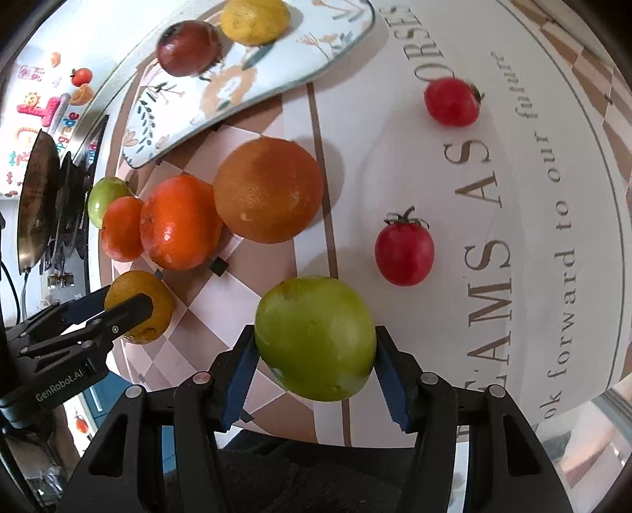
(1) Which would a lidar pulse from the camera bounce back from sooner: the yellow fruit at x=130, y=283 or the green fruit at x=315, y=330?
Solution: The green fruit.
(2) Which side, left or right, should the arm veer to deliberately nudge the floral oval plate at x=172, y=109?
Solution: Left.
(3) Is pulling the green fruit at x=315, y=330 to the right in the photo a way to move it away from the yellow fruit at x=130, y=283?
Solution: Yes.
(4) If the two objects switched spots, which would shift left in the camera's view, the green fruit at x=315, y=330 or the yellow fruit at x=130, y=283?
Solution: The green fruit.
